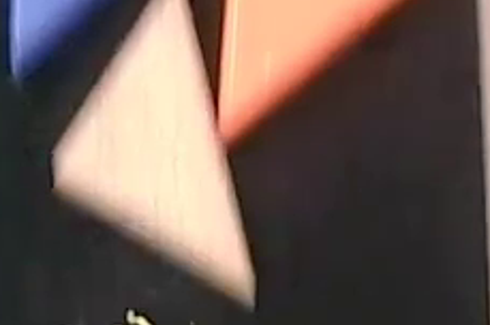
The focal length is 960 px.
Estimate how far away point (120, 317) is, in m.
0.147
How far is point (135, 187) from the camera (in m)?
0.151
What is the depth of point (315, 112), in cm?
15.2
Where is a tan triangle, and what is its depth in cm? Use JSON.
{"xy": [152, 148], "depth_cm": 15.2}
